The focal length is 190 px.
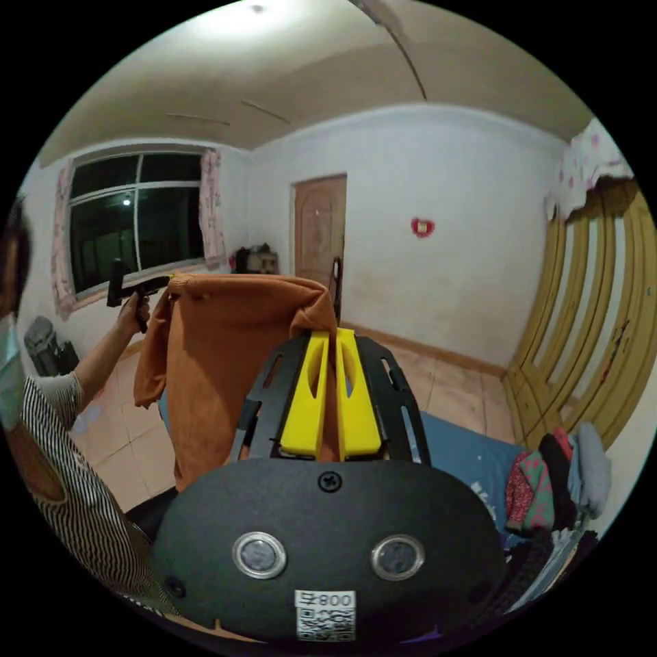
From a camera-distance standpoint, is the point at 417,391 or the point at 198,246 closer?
the point at 417,391

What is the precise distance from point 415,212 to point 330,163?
162.7 centimetres

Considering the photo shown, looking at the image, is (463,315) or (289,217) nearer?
(463,315)

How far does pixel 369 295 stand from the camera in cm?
294.0

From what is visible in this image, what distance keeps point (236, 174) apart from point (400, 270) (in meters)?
4.018

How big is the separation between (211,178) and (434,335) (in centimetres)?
503.9

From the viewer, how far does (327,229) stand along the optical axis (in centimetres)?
300.1

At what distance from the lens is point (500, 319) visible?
1.887 metres

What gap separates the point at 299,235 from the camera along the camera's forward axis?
340.9cm

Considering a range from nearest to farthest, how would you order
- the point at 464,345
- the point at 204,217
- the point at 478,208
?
the point at 478,208 → the point at 464,345 → the point at 204,217

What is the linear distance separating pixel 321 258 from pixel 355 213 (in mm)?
1041

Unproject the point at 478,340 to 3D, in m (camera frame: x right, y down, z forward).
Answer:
(2.059, 0.094, 2.155)

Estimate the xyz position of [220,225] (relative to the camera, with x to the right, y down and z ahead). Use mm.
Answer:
(-2251, -2272, 3333)

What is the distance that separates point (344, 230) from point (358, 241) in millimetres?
341

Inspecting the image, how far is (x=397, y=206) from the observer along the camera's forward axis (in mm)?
2175

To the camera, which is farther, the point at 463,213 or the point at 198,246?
the point at 198,246

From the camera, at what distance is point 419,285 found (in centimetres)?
242.5

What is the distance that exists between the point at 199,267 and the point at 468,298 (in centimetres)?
469.3

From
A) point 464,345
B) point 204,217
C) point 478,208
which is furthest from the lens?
point 204,217

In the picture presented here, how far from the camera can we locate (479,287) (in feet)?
6.367

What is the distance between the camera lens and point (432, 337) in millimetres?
2568

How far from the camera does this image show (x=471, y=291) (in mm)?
2020

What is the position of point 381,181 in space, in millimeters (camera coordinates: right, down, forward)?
(754, -2112, 2145)
